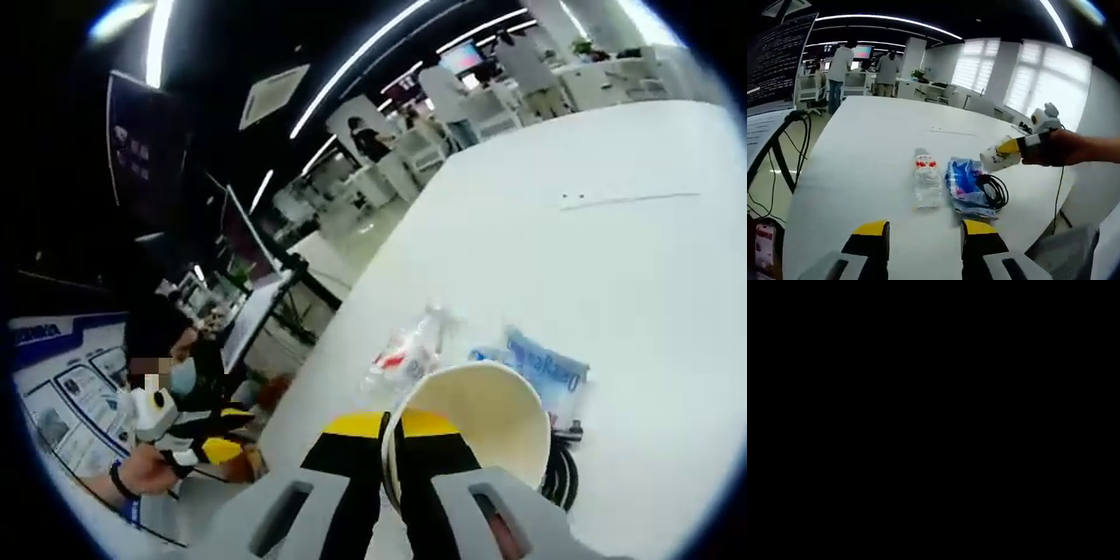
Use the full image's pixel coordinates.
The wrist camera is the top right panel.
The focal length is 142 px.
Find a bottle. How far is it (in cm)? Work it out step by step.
Position in the image: (925, 179)
Endpoints: (915, 181), (941, 180)
Span in pixels = √((941 - 915)² + (181 - 180)²) = 26 px
Real span ≈ 5.4 cm
Depth = focal length · real span / span in pixels = 142 · 5.4 / 26 = 29.5 cm
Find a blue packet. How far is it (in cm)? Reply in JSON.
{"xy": [966, 189], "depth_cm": 31.3}
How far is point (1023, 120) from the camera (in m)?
2.26
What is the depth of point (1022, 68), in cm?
204.1
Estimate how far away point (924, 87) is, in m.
3.37
